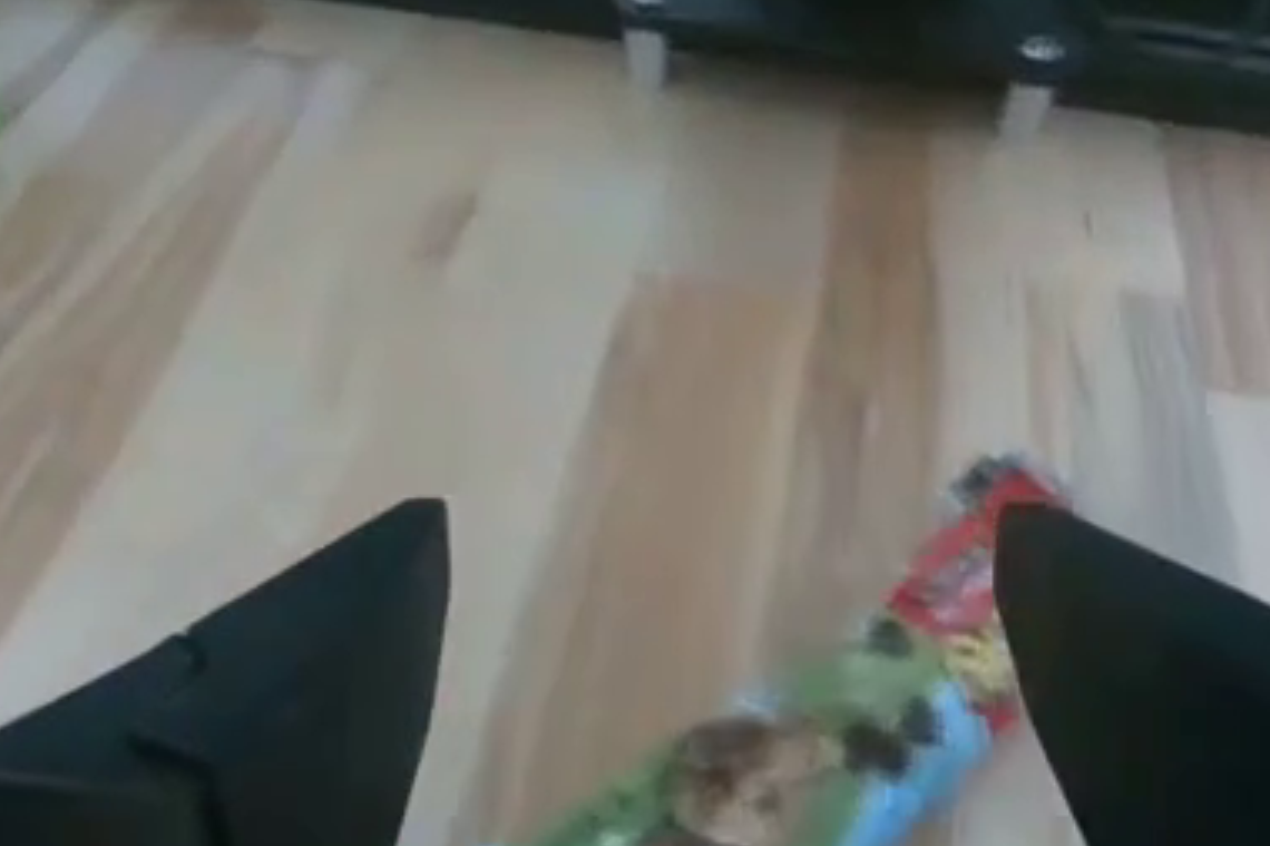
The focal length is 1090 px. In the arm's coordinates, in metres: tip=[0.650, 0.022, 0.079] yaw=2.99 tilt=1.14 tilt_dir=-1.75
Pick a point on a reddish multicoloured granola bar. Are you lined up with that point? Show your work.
Reddish multicoloured granola bar: pixel (770, 784)
Going straight down, the gripper lands at: (669, 792)
Gap right in the image ≈ 0.014 m
Gap up in the image ≈ 0.002 m
Image right, in the arm's axes = (cos(yaw), sin(yaw)) = (cos(2.99), sin(2.99)) = (-0.989, 0.151)
Image up, in the arm's axes = (-sin(yaw), cos(yaw)) = (-0.151, -0.989)
Move = gap right * image right + gap up * image up = 0.014 * (-0.989, 0.151) + 0.002 * (-0.151, -0.989) = (-0.014, 0.000) m
Target = tip + move = (0.650, 0.022) + (-0.014, 0.000) = (0.636, 0.022) m
Distance to move = sqrt((-0.014)^2 + 0.000^2) = 0.014 m
Lined up (within 0.02 m)? 0.014 < 0.02, so yes
